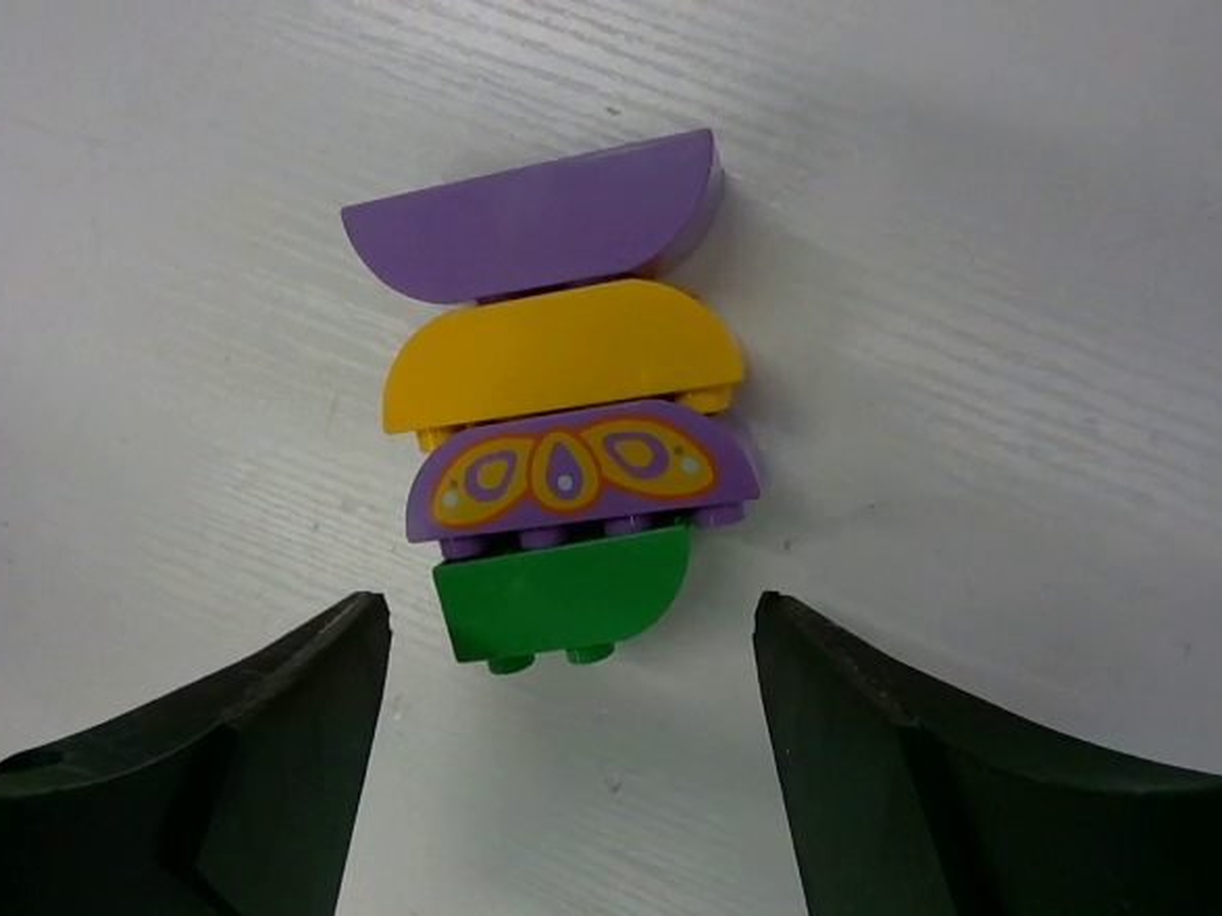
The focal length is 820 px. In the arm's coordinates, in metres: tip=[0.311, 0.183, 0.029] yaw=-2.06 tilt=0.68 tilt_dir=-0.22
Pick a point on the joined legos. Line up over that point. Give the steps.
Joined legos: at (556, 469)
Where the gripper would land: (567, 611)
Gap right in the picture ≈ -0.001 m
Gap up in the picture ≈ 0.027 m
Picture right, in the arm's axes = (cos(yaw), sin(yaw)) = (cos(-2.06), sin(-2.06)) = (-0.470, -0.883)
Picture up, in the arm's axes = (-sin(yaw), cos(yaw)) = (0.883, -0.470)
Move = gap right * picture right + gap up * picture up = -0.001 * (-0.470, -0.883) + 0.027 * (0.883, -0.470) = (0.024, -0.012) m
Goal = tip + move = (0.311, 0.183) + (0.024, -0.012) = (0.335, 0.171) m
Length of the move = sqrt(0.024^2 + (-0.012)^2) = 0.027 m
Lined up already (within 0.02 m)? 0.027 >= 0.02, so no
